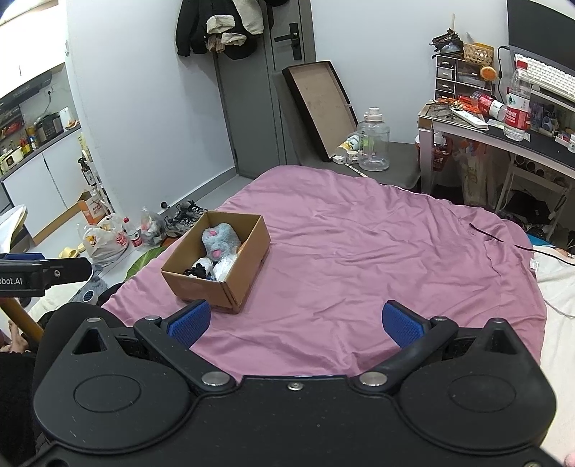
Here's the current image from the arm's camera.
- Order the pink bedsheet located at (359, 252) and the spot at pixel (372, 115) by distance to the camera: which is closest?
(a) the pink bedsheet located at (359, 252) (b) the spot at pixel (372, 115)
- a
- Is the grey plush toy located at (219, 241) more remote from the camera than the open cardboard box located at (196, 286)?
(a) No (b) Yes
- b
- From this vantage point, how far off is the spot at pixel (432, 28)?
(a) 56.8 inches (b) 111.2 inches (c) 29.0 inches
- c
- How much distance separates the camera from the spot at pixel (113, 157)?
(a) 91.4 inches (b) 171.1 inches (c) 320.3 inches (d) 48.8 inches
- d
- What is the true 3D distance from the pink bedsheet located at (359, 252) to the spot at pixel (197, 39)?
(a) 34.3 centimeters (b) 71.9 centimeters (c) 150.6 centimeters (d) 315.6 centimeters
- c
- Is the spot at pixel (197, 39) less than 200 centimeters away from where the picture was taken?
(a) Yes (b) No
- a
